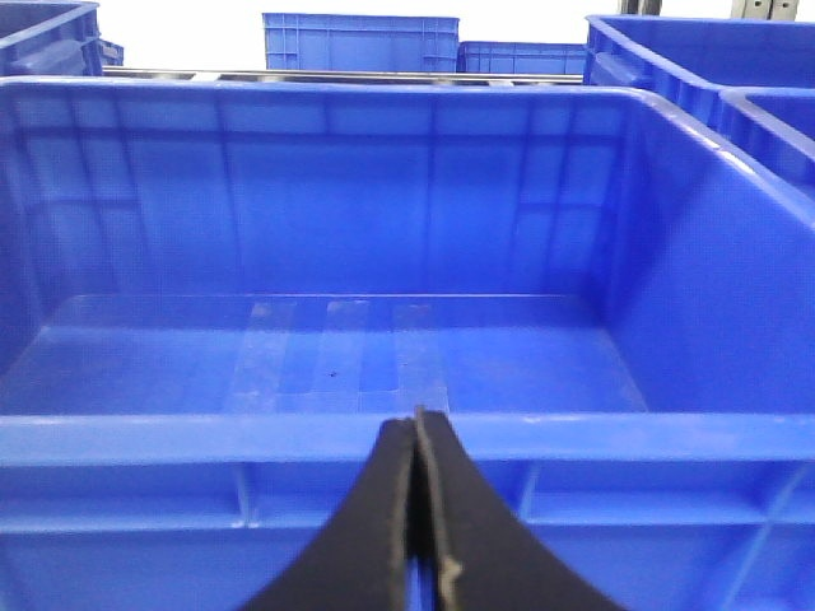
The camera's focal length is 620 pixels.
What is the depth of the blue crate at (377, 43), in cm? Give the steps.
Actual span: about 30.8 cm
Edges: (267, 40), (458, 45)
Span in the image = sqrt((458 - 267)^2 + (45 - 40)^2) = 191 px
Distance from the camera = focal length * actual span / span in the image = 620 * 30.8 / 191 = 100.0 cm
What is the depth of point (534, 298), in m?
0.46
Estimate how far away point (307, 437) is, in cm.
13.9
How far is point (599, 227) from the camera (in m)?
0.43
